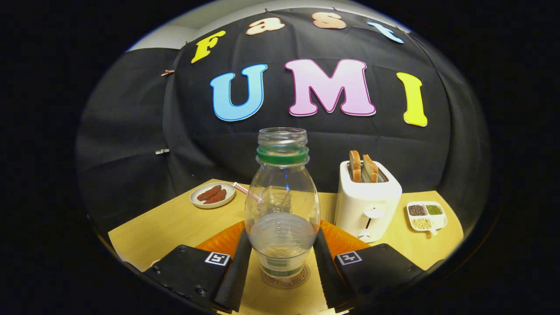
From where the picture was taken, point column 335, row 136 is about 51.3 cm away.
The picture puts the bottle @ column 282, row 205 at a depth of 8.9 cm.
Between the toaster @ column 366, row 199 and point column 284, row 135, the one more in the foreground is point column 284, row 135.
The z-distance from the camera to point column 378, row 118 is 44.3 cm.
The distance from the camera to point column 237, row 147 comes out to 64.9 cm.
The camera sees point column 378, row 146 at a depth of 47.4 cm.
